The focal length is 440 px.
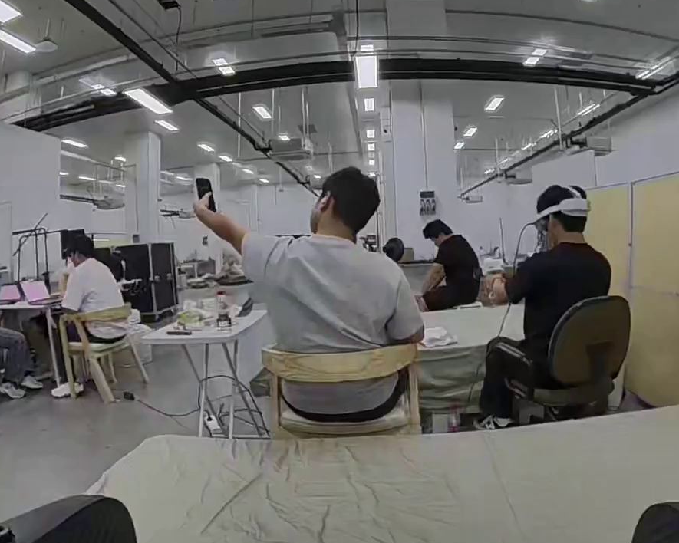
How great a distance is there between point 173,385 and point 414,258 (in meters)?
4.262

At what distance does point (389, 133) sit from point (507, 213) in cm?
232.7

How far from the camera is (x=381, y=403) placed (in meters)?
1.428

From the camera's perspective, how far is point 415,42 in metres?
6.355

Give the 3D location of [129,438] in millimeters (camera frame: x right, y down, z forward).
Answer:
(-1281, 978, 2318)

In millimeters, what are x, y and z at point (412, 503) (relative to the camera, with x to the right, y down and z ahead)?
(148, 501, 844)

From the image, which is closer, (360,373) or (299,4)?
(360,373)

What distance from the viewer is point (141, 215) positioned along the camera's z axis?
7108 mm

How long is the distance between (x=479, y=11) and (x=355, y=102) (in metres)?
2.783

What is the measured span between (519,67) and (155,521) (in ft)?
22.792

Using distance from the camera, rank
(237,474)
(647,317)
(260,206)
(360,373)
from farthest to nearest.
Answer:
(260,206)
(647,317)
(360,373)
(237,474)

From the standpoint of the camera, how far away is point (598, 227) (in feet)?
8.939

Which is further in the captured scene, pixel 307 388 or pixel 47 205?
pixel 47 205

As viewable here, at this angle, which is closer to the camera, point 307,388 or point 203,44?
point 307,388

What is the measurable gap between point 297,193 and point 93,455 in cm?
628.6

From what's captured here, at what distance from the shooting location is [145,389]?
3.240 metres

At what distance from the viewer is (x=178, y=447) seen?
117.8 cm

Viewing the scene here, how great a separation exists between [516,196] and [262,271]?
6.353m

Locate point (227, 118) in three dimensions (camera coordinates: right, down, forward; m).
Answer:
(-2.032, -2.722, 7.379)

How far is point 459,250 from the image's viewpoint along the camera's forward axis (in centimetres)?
384.4

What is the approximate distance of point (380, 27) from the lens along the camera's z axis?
6.743 meters

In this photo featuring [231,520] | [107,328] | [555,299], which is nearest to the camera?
[231,520]

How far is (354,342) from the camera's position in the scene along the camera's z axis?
132.3cm
